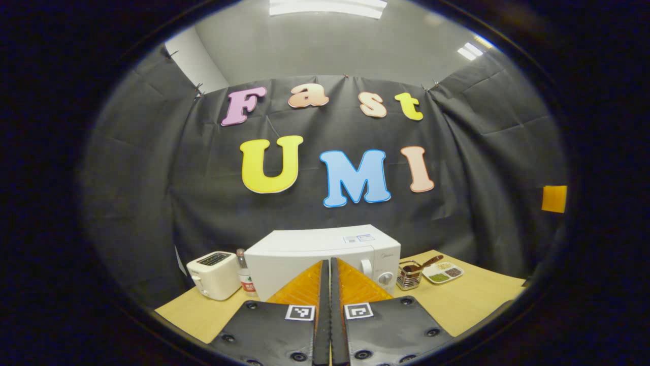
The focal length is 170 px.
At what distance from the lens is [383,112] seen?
0.94 metres

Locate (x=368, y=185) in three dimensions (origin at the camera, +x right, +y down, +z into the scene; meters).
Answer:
(0.228, 0.005, 0.857)

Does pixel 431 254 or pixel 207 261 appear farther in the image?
pixel 431 254

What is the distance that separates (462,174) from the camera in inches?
34.57

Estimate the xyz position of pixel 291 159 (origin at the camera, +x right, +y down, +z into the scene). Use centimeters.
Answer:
(-18.0, -14.8, 82.0)

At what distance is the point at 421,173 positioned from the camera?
888 mm

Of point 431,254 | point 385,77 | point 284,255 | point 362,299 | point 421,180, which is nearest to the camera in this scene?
point 362,299

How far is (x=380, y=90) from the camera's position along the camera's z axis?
1.00 metres

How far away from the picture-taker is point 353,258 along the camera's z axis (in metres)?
0.38

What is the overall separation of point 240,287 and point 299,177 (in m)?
0.68

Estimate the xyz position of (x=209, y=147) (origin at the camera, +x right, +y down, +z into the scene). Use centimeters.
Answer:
(-70.6, -25.7, 77.7)

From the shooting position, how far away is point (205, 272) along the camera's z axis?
352mm

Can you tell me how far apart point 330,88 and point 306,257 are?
1.13m

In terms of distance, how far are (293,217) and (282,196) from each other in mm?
134

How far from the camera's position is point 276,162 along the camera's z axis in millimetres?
818

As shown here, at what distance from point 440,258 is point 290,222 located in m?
0.69

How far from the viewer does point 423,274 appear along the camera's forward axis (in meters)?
0.52

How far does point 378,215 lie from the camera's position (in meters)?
0.83

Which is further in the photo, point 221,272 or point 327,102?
point 327,102

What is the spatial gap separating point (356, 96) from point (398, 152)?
51.7cm

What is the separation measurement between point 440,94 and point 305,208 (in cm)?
159.1

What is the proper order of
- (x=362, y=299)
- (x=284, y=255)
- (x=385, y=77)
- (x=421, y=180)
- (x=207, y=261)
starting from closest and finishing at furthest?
(x=362, y=299), (x=284, y=255), (x=207, y=261), (x=421, y=180), (x=385, y=77)

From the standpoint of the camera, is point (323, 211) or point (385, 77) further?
point (385, 77)
